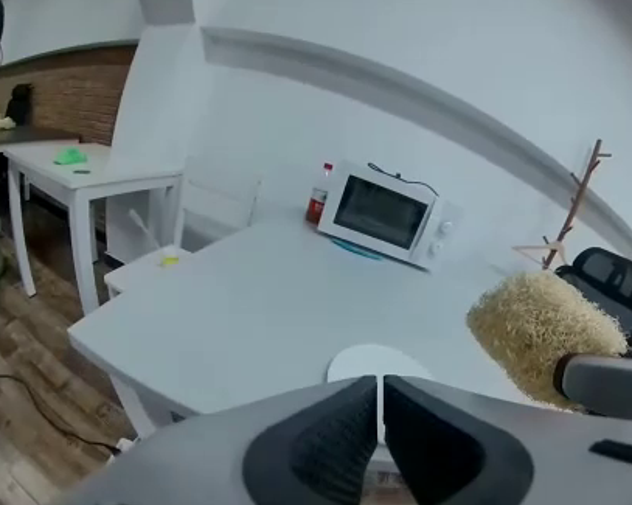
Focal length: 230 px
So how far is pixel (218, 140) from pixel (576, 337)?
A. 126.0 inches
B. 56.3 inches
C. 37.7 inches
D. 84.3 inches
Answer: B. 56.3 inches
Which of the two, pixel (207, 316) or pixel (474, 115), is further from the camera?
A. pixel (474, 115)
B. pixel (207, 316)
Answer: A. pixel (474, 115)
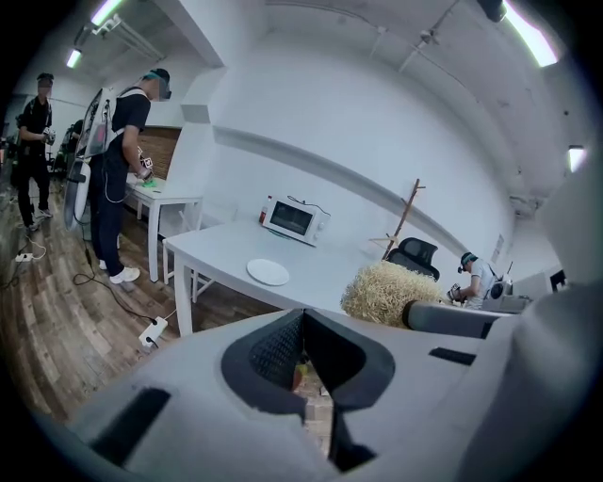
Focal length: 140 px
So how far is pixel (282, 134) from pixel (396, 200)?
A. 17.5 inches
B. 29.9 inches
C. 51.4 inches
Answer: C. 51.4 inches
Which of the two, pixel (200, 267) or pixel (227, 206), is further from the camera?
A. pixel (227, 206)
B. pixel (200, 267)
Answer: A. pixel (227, 206)
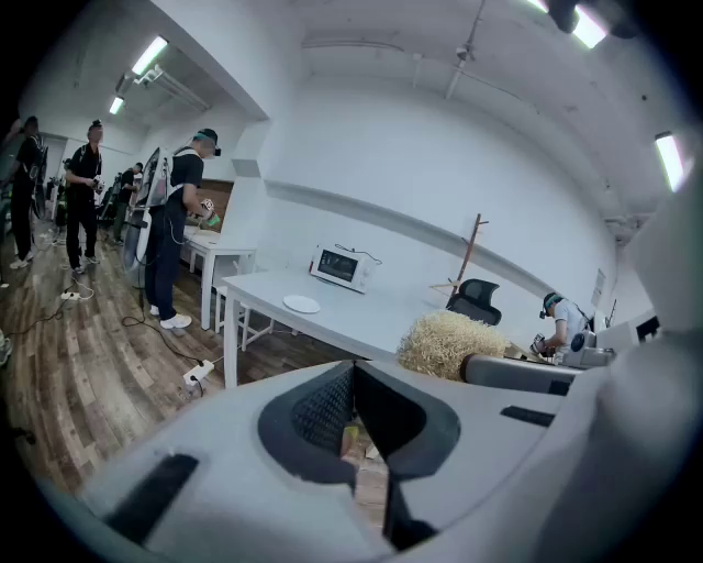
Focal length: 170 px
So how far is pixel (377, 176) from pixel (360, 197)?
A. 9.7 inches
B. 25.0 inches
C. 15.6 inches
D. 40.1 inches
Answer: A. 9.7 inches
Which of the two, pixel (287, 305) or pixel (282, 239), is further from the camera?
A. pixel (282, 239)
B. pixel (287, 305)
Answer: A. pixel (282, 239)
